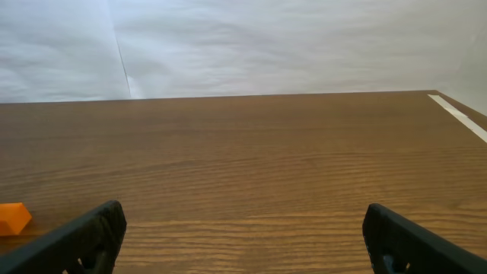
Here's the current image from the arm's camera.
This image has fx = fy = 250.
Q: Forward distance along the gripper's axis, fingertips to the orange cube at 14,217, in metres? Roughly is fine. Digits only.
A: 0.10
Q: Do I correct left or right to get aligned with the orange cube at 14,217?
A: left
